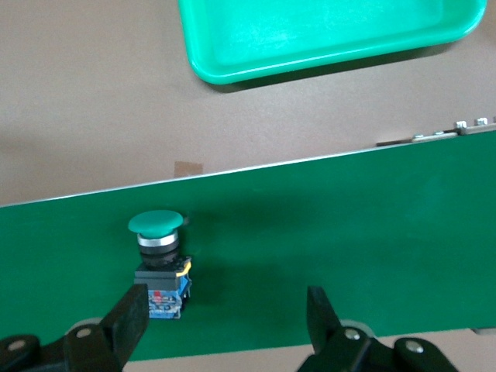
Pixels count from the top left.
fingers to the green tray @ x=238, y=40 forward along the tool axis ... 14.2 cm
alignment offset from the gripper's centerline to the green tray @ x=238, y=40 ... 0.1 cm to the right; 18.4 cm up
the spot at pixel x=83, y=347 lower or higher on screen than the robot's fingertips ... lower
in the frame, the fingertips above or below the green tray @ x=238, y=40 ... below
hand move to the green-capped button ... 5.8 cm to the left; 2.6 cm up; 5.7 cm forward
